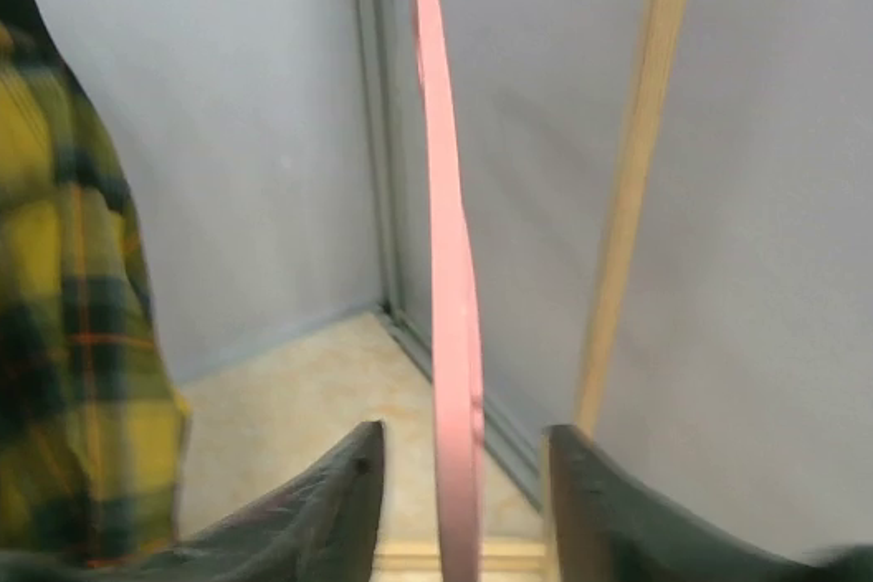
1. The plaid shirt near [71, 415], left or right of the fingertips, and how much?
25.0 cm to the left
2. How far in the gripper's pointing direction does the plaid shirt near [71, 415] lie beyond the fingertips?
14.3 cm
